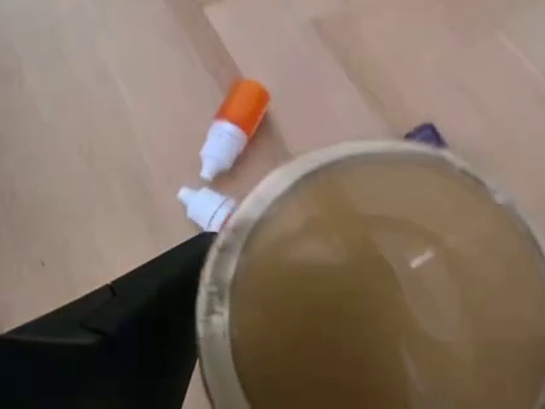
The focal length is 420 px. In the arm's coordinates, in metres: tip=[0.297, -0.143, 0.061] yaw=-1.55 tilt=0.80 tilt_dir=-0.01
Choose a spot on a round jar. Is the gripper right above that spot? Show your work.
Round jar: at (385, 286)
Spot straight below the gripper: (343, 254)
Offset right in the image ≈ 0.003 m
Offset up in the image ≈ -0.016 m
Image right, in the arm's axes = (cos(yaw), sin(yaw)) = (cos(-1.55), sin(-1.55)) = (0.021, -1.000)
Image up, in the arm's axes = (-sin(yaw), cos(yaw)) = (1.000, 0.021)
Move = offset right × image right + offset up × image up = 0.003 × (0.021, -1.000) + (-0.016) × (1.000, 0.021) = (-0.016, -0.003) m
New position = tip + move = (0.297, -0.143) + (-0.016, -0.003) = (0.281, -0.146) m
Distance to move = √((-0.016)² + (-0.003)²) = 0.016 m
Lined up (within 0.02 m)? 0.016 < 0.02, so yes
